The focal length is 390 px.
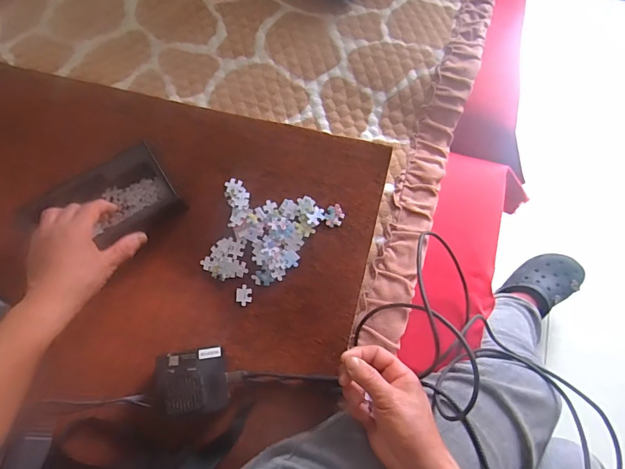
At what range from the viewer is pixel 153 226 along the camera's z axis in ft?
1.734

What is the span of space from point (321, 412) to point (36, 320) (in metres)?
0.323

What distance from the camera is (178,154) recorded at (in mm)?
541

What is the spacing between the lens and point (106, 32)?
62.9cm

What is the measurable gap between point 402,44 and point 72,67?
530 millimetres

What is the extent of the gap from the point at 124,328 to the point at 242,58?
0.445 meters

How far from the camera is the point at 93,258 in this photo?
406mm

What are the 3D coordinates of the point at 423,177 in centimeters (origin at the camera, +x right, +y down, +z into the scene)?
(15.8, -8.2, 55.2)

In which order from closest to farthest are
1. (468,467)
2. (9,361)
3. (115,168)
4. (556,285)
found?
1. (9,361)
2. (468,467)
3. (115,168)
4. (556,285)

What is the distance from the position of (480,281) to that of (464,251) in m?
0.052

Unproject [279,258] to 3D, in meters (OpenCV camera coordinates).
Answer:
(-0.043, 0.032, 0.507)

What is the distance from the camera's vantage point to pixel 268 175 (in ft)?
1.722

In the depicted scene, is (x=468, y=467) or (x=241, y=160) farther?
(x=241, y=160)

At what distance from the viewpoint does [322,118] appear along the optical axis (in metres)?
0.604

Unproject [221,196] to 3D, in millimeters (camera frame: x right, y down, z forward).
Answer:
(-125, -52, 528)

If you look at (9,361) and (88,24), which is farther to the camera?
(88,24)

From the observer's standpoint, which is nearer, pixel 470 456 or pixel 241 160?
pixel 470 456

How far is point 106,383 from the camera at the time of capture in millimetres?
459

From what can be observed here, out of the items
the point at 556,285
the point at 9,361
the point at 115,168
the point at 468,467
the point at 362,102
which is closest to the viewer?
the point at 9,361

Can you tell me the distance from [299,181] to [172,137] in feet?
0.627

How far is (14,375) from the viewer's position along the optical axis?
34.0 cm

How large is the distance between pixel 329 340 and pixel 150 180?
0.321 meters

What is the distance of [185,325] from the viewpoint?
50.0cm
